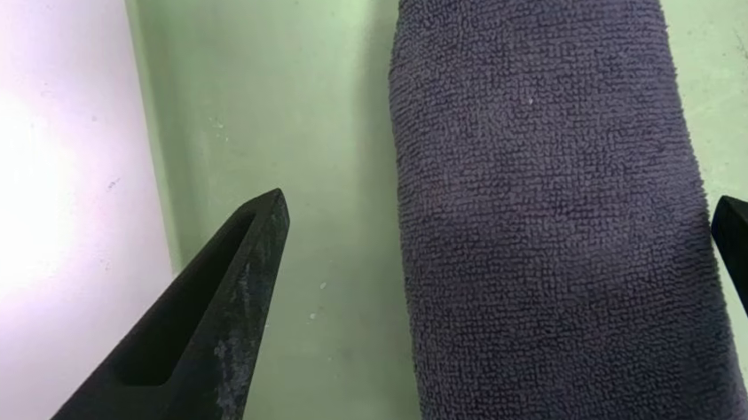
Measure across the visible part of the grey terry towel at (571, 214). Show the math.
Real span: about 6.5 cm
Opposite edges: (402, 251), (701, 187)
Span in pixels = sqrt((701 - 402)^2 + (251 - 187)^2) = 306 px
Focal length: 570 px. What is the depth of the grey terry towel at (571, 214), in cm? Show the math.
Depth = focal length * real span / span in pixels = 570 * 6.5 / 306 = 12.1 cm
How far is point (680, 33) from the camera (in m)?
0.16
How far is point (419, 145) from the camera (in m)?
0.12
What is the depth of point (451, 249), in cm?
11.6
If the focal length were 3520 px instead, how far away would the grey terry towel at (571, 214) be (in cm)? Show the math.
Depth = focal length * real span / span in pixels = 3520 * 6.5 / 306 = 74.8 cm
